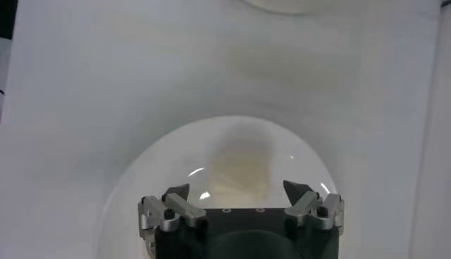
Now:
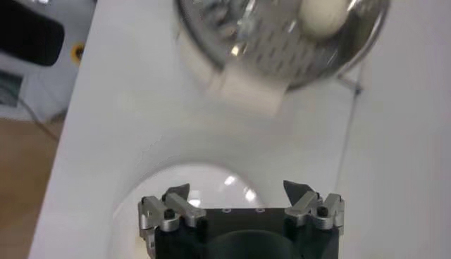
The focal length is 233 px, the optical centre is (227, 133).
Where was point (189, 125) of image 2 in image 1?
[211, 62]
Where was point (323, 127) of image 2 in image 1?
[402, 58]
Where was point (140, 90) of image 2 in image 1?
[129, 9]
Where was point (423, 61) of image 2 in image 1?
out of view
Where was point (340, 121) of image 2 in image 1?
[424, 47]
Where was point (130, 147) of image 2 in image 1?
[122, 100]
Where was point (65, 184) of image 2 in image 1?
[23, 166]
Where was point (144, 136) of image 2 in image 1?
[143, 81]
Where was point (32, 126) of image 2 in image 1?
hidden
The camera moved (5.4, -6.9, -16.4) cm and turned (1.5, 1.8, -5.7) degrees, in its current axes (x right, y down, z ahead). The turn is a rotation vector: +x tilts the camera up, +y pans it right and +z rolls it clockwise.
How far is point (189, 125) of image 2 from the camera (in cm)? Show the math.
Same point in image 1: (211, 62)
Lens distortion: small
Corrected for the turn = (211, 62) rotated by (-1.5, -1.8, 5.7) degrees = (211, 67)
Shift in y = 67 - 125 = -58 px
Pixels from centre = 67 - 133 = -66 px
Depth = (focal length · move down - pixels from centre · move ahead) / shift = (233 · (-6.9) - (-66) · (-16.4)) / (-58) = (-1607.7 - 1082.4) / (-58) = -2690.1 / (-58) = 46.4 cm
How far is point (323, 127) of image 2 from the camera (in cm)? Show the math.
Same point in image 1: (402, 58)
Lens distortion: small
Corrected for the turn = (402, 58) rotated by (-1.5, -1.8, 5.7) degrees = (396, 83)
Shift in x = 396 - 323 = 73 px
Pixels from centre = 396 - 227 = 169 px
Depth = (focal length · move right - pixels from centre · move ahead) / shift = (233 · 5.4 - 169 · (-16.4)) / 73 = (1258.2 - (-2771.6)) / 73 = 4029.8 / 73 = 55.2 cm
